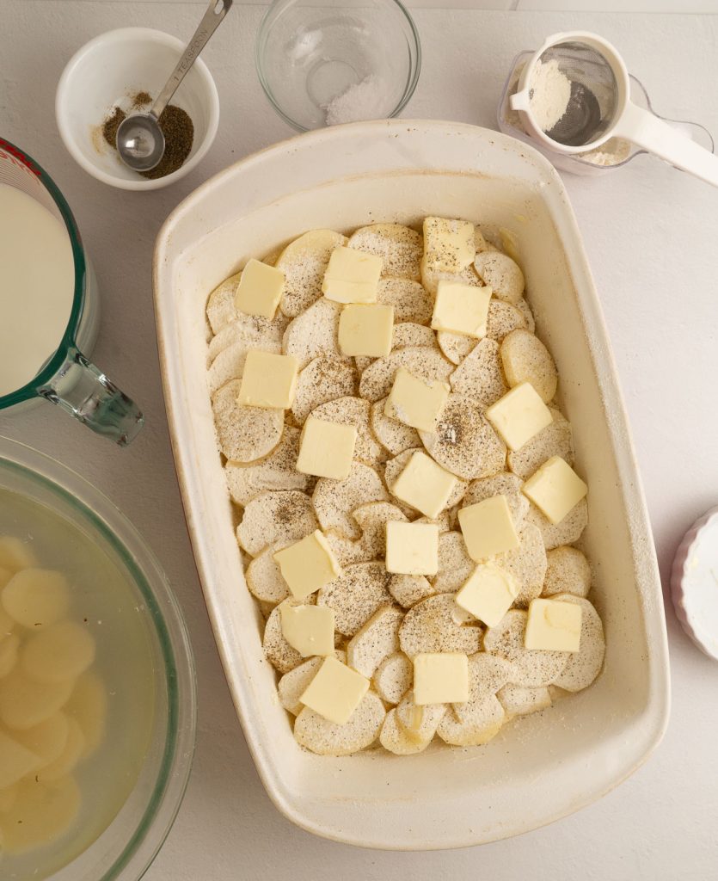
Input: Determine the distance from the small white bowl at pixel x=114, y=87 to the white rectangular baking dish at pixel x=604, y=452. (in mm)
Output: 320mm
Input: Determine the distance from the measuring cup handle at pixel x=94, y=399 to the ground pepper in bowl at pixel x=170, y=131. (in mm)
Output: 159mm
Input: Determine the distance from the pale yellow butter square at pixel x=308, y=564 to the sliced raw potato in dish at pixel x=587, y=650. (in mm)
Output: 150mm
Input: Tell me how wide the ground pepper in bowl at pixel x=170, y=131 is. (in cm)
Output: 4.1cm
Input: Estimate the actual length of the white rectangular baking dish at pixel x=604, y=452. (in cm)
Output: 35.5cm
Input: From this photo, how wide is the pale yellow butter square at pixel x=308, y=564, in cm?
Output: 2.7cm
